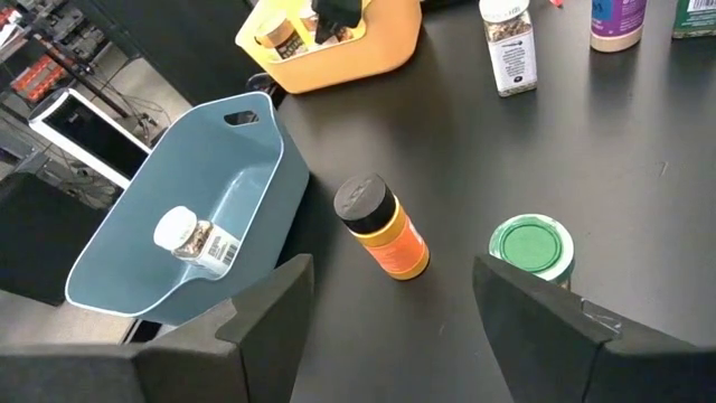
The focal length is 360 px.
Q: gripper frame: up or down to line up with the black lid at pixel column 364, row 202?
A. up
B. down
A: B
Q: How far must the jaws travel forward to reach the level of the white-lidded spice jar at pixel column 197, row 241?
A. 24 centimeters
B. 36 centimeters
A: A
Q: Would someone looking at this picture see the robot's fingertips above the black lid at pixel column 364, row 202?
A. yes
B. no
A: B
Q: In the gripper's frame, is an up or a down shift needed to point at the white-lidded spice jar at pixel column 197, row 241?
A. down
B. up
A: A
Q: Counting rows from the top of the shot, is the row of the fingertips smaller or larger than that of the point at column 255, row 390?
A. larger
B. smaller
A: B
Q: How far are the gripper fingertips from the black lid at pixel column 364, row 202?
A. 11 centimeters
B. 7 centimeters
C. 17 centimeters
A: C
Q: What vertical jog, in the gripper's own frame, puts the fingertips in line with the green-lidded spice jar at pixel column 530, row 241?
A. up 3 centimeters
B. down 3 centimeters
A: B
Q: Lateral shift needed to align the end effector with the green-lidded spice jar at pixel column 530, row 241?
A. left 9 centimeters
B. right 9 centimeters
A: B
